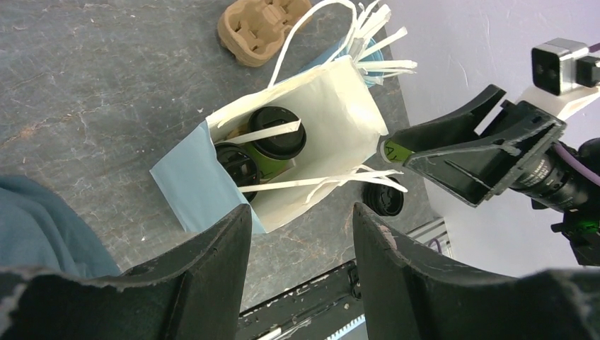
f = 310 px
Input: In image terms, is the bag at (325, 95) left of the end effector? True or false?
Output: False.
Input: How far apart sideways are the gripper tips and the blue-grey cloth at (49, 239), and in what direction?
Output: Left: 27.0 cm.
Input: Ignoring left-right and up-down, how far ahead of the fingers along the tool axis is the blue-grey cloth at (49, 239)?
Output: 7.0 cm.
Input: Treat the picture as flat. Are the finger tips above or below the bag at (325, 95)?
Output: Below.
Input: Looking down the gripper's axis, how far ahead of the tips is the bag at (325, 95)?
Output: 26.9 cm.
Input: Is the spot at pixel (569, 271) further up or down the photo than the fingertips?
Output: Down.
